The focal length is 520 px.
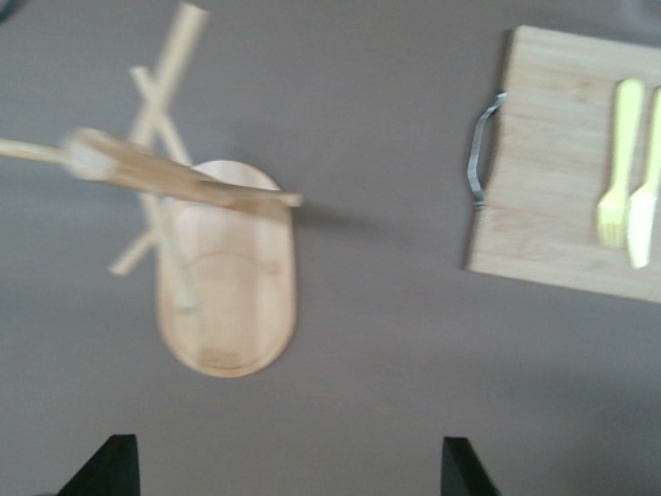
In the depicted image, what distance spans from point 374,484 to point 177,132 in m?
0.417

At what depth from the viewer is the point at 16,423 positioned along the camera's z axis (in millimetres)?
531

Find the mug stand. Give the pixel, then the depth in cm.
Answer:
(228, 279), 51.6 cm

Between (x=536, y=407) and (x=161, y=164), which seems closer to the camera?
(x=161, y=164)

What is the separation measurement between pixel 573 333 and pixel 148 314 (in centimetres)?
43.8

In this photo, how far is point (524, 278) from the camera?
1.668 ft

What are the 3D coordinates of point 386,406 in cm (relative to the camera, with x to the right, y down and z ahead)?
(5.8, 16.4, 52.9)

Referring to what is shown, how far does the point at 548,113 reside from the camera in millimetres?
501

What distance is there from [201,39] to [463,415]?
46.6 centimetres

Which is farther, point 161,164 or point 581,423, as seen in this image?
point 581,423

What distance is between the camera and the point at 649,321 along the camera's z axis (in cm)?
52.4

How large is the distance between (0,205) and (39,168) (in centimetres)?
5.7

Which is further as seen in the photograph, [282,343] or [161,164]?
[282,343]

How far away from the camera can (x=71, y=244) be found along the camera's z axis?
1.726 feet

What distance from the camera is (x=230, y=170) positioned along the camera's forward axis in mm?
512

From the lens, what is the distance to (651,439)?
52.8cm

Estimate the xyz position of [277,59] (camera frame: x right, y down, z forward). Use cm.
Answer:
(-5.3, -18.7, 52.0)

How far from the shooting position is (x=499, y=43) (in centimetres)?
51.6
